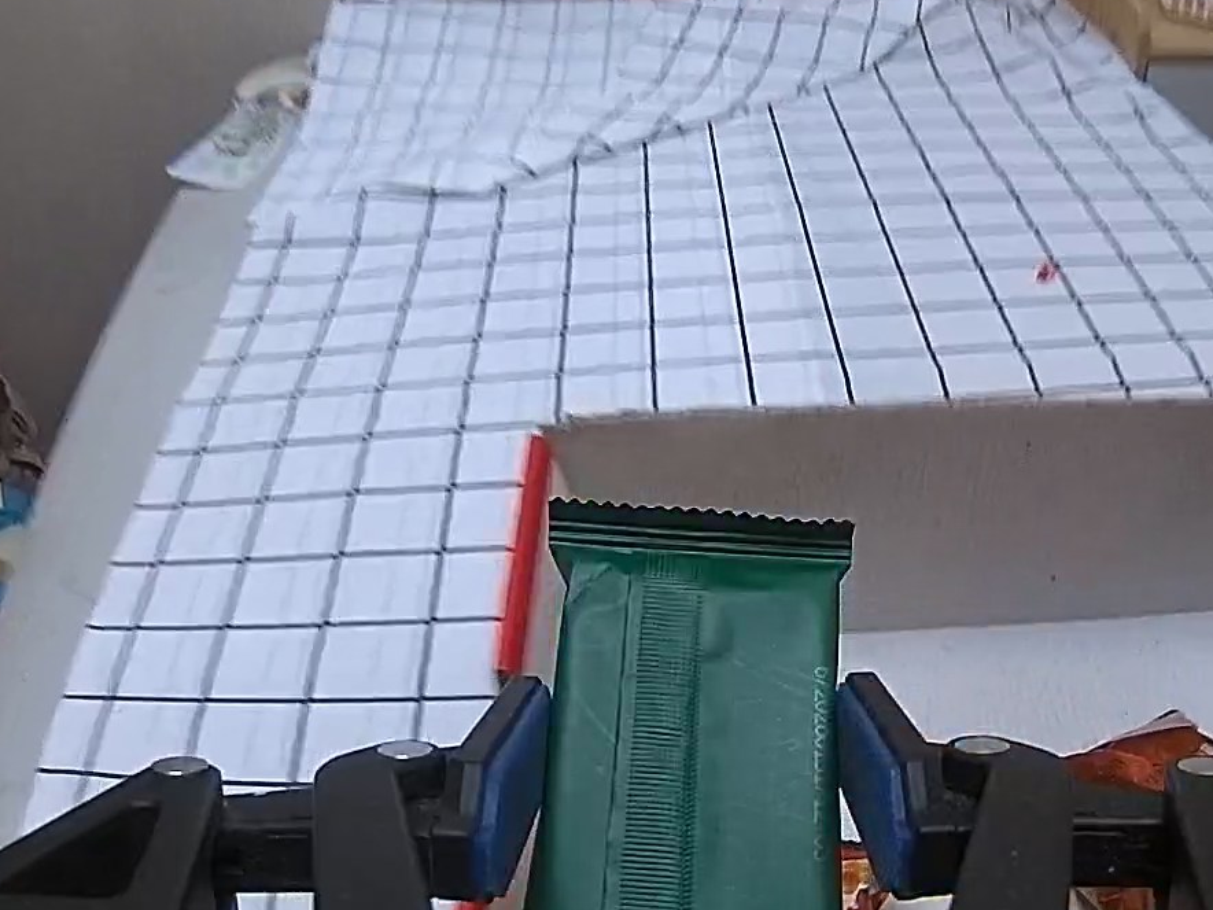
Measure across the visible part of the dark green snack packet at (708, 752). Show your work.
Physical size ~ 3.6 cm
Endpoints: (549, 741), (834, 762)
Size in pixels = sqrt((834 - 549)**2 + (762 - 741)**2) = 286 px
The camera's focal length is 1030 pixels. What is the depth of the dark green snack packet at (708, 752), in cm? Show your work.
Distance from the camera = focal length * physical size / size in pixels = 1030 * 3.6 / 286 = 13.0 cm
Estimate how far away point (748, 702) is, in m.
0.131
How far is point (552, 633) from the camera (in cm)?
29.9
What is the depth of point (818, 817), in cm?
12.2
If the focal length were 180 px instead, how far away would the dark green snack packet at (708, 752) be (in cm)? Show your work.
Distance from the camera = focal length * physical size / size in pixels = 180 * 3.6 / 286 = 2.3 cm
